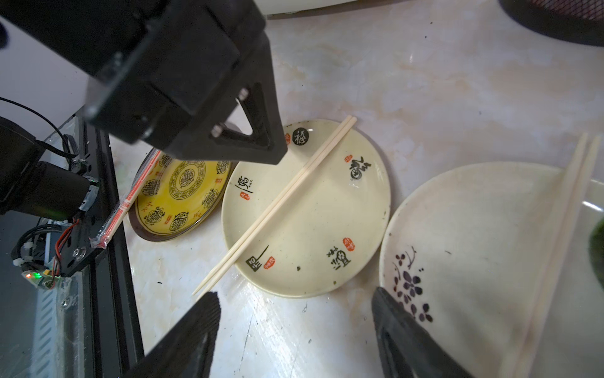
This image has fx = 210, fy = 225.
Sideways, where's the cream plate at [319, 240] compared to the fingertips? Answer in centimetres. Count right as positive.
+2.0

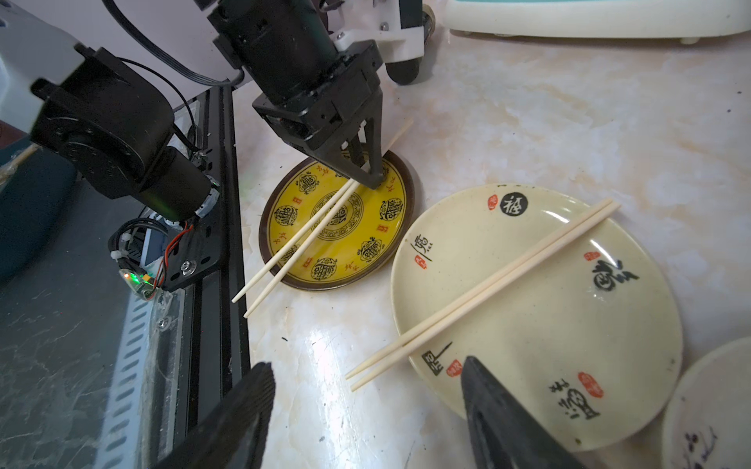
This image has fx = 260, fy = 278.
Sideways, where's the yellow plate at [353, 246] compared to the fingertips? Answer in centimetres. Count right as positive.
-1.3

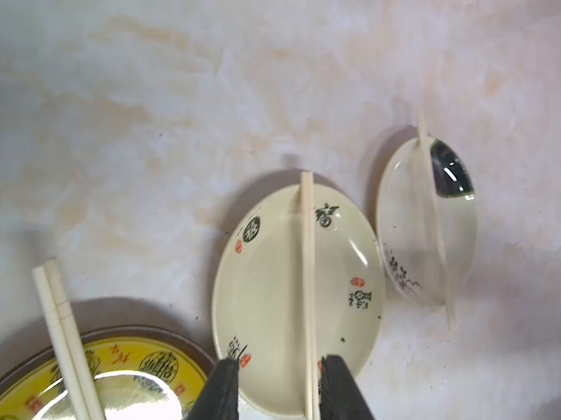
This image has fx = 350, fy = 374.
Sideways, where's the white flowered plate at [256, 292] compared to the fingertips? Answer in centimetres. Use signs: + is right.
-1.3

